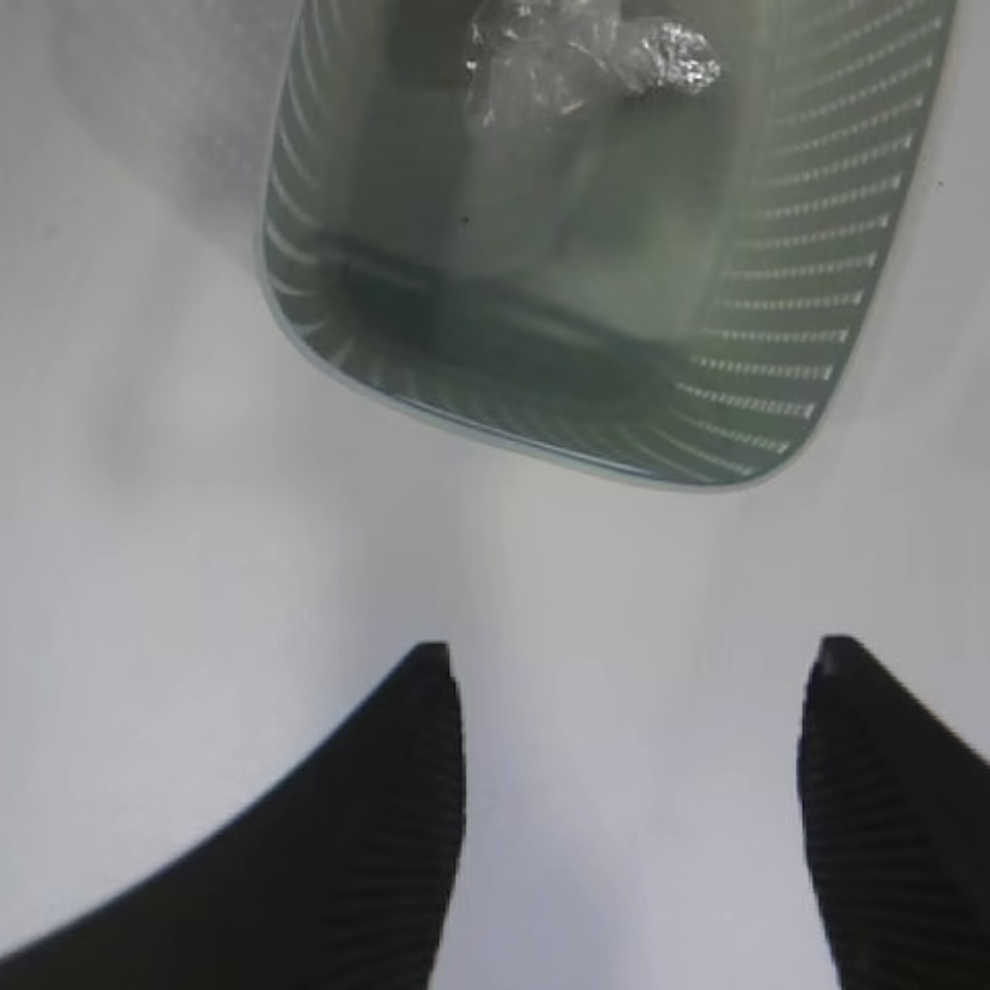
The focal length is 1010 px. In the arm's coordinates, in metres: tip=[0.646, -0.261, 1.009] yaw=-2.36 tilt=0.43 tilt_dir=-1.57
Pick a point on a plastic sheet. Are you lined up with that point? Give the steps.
Plastic sheet: pixel (572, 60)
Where the gripper would land: (410, 454)
Offset right in the image ≈ 0.048 m
Offset up in the image ≈ 0.119 m
Image right, in the arm's axes = (cos(yaw), sin(yaw)) = (cos(-2.36), sin(-2.36)) = (-0.710, -0.704)
Image up, in the arm's axes = (-sin(yaw), cos(yaw)) = (0.704, -0.710)
Move = offset right · image right + offset up · image up = 0.048 · (-0.710, -0.704) + 0.119 · (0.704, -0.710) = (0.050, -0.118) m
Target = tip + move = (0.646, -0.261) + (0.050, -0.118) = (0.696, -0.379) m
Length of the move = √(0.050² + (-0.118)²) = 0.128 m
Lined up (within 0.02 m)? 0.128 ≥ 0.02, so no
